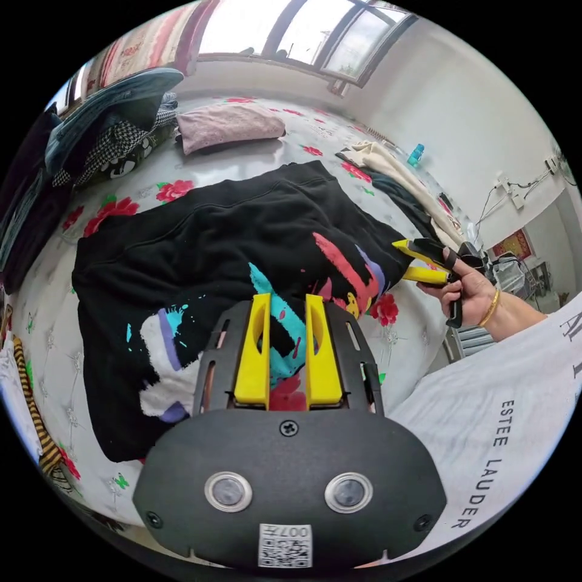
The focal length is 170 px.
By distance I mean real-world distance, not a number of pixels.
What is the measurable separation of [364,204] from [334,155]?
0.332 metres

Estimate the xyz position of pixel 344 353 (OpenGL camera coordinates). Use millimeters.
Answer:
(26, -29, -80)

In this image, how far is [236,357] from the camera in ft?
0.247

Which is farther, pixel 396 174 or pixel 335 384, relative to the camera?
pixel 396 174

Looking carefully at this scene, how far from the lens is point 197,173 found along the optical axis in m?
0.322

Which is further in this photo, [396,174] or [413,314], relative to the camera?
[396,174]

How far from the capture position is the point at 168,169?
305 mm

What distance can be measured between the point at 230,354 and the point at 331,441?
0.190ft

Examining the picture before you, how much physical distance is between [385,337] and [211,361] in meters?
0.320

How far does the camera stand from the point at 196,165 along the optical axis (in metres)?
0.332

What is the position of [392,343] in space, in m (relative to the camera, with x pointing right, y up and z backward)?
(0.200, -0.096, -0.301)

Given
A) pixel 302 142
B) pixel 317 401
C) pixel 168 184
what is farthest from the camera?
pixel 302 142

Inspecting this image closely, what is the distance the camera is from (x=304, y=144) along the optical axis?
533 mm

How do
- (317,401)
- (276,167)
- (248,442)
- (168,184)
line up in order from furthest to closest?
(276,167)
(168,184)
(317,401)
(248,442)

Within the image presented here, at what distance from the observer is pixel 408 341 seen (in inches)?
12.51

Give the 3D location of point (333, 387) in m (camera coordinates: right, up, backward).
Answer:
(0.017, -0.039, -0.065)

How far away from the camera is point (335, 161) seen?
540mm

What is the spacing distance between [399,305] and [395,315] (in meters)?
0.033

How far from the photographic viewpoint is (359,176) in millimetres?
548

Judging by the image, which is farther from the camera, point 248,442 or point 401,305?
point 401,305

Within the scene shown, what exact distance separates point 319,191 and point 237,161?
26.6 cm

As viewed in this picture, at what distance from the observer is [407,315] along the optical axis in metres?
0.344

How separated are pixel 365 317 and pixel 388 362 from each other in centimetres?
10.2
